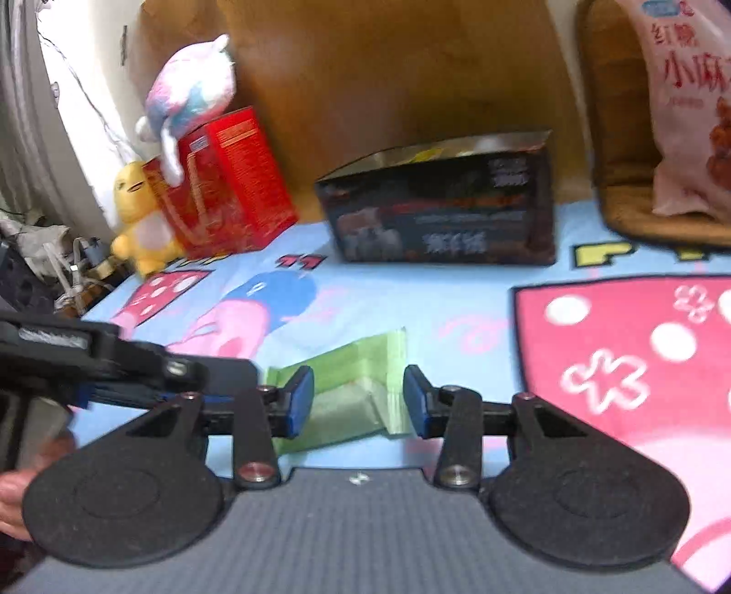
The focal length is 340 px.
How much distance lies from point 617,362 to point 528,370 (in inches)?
1.91

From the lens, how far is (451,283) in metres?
0.24

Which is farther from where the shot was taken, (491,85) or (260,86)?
(260,86)

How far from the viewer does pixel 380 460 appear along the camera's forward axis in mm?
141

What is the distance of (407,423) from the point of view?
0.487 ft

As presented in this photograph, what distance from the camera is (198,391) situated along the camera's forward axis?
0.13 m

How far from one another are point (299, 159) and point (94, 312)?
487 millimetres

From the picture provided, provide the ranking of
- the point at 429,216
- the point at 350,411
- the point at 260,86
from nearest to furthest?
the point at 350,411, the point at 429,216, the point at 260,86

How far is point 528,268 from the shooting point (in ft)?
0.73

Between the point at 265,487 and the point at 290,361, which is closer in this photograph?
the point at 265,487

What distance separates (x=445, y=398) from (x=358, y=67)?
0.39m

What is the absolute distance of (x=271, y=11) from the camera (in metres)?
0.33

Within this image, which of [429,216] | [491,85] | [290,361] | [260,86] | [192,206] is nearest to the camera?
[290,361]

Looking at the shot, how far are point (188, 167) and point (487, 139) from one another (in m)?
0.40

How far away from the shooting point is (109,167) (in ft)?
2.15

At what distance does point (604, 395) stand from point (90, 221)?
3.505ft

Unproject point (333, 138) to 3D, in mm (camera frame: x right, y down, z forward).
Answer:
(-32, -212, 432)

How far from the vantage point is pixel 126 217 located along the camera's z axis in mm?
513

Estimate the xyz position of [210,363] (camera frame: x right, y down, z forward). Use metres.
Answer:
(-0.063, 0.031, 0.137)

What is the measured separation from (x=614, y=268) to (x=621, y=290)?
0.03 m

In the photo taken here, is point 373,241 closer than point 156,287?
Yes

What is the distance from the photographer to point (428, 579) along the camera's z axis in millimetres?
33

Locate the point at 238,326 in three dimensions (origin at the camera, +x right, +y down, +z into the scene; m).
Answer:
(-0.107, 0.030, 0.294)
